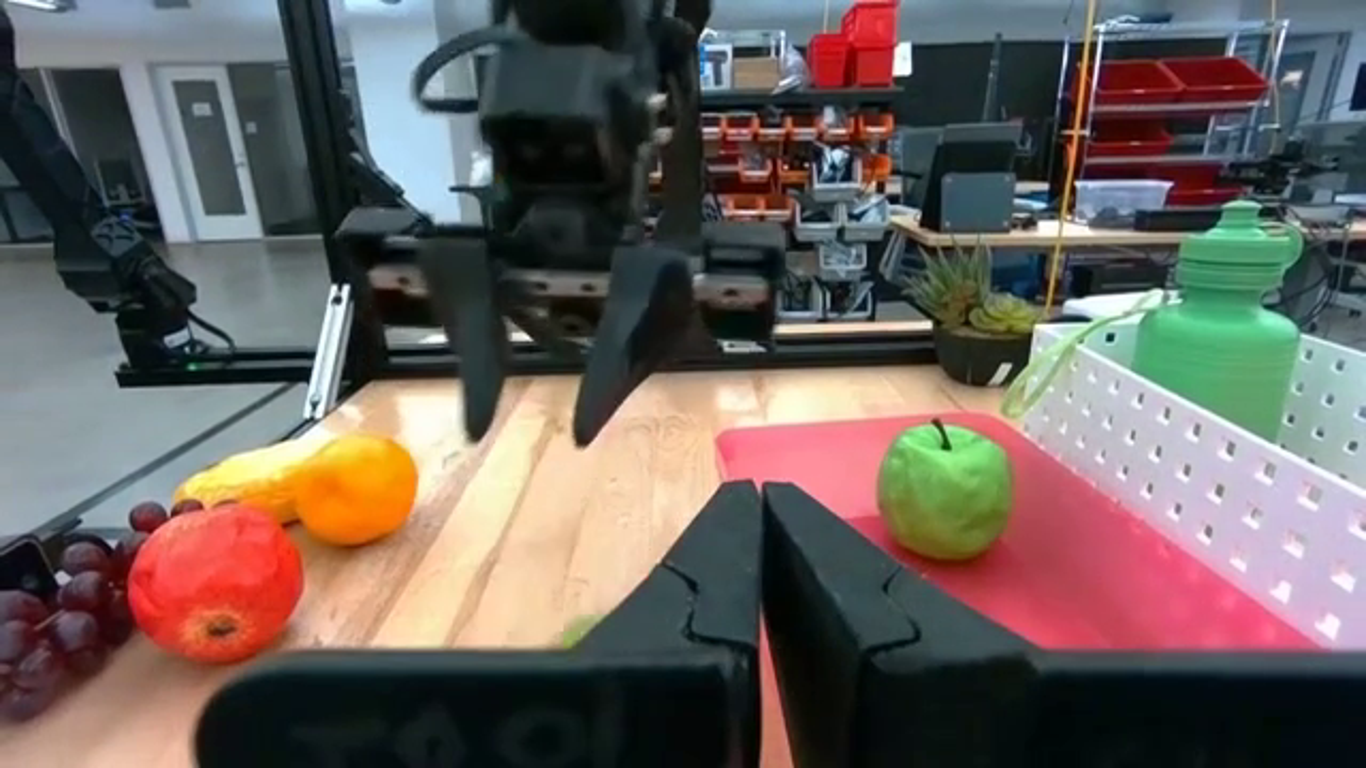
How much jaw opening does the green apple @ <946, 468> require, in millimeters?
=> Around 72 millimeters across.
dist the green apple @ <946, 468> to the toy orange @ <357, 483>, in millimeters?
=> Close to 355 millimeters.
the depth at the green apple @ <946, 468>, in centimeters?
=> The green apple @ <946, 468> sits about 38.4 centimeters away.
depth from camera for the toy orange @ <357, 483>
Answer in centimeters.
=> 42.7 centimeters, roughly.
